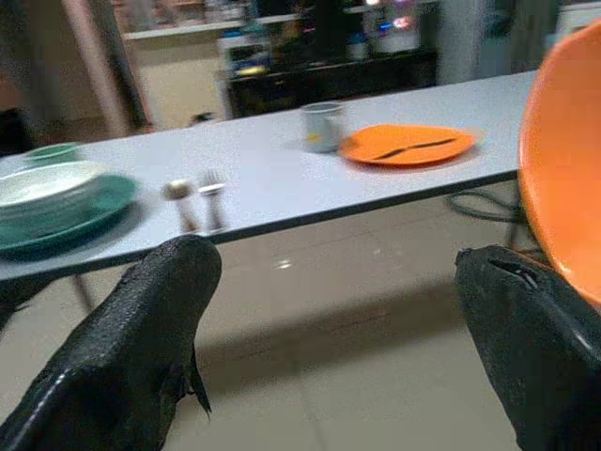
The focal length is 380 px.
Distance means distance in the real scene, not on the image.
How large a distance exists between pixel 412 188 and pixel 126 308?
500mm

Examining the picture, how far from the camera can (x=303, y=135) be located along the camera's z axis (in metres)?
0.830

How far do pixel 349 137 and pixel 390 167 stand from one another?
167 millimetres

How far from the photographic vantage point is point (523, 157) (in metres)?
0.226

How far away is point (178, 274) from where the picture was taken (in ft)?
0.254

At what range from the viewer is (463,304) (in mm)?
92

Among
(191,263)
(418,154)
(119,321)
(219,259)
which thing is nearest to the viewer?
(119,321)

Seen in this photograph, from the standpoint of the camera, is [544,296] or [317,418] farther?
[317,418]

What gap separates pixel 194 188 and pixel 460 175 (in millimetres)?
397

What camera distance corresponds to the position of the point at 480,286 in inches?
3.34

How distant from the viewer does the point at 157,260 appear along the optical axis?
0.078 meters

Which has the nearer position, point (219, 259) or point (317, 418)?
point (219, 259)

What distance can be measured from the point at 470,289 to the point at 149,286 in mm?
69

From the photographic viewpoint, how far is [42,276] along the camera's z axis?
1.400ft

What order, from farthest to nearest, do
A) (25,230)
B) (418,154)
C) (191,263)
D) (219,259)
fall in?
(418,154) > (25,230) > (219,259) > (191,263)

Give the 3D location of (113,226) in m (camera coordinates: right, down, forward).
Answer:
(-0.253, 0.002, 0.511)

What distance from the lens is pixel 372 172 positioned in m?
0.597

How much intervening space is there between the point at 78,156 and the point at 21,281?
0.867ft

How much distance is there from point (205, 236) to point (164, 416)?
16.01 inches

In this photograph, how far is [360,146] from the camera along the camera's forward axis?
70.7 centimetres

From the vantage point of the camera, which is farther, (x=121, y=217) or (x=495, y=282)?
(x=121, y=217)

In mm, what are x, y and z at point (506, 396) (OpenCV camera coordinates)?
(38, 32, 72)

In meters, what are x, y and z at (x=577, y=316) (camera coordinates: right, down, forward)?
(0.045, 0.015, 0.064)
